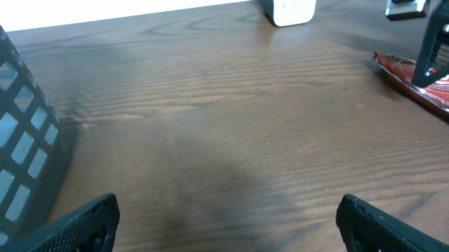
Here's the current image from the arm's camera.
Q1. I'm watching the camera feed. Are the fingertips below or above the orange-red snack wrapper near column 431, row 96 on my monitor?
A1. Below

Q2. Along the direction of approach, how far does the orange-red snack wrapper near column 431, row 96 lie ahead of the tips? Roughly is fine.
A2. 20 cm

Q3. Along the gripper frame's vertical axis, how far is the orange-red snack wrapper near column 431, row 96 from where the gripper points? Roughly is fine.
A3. Down by 2 cm

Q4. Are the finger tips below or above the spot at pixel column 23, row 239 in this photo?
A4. Above

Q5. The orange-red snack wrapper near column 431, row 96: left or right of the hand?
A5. Right

